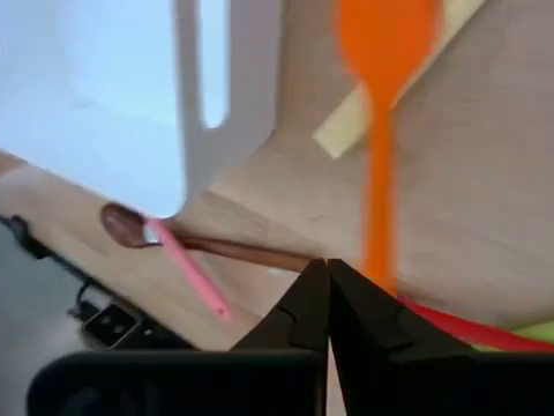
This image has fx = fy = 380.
Query: Please report the distance between the lens and the red utensil near <471, 329>. In inches, please.
Result: 7.4
Query: When you look at this photo, can you tell me which of the two, point <345, 120> or point <51, 190>, is positioned farther away from the camera that took it?
Result: point <51, 190>
Query: Which object lies further away from the lens, point <316, 86> or point <115, 231>?
Result: point <115, 231>
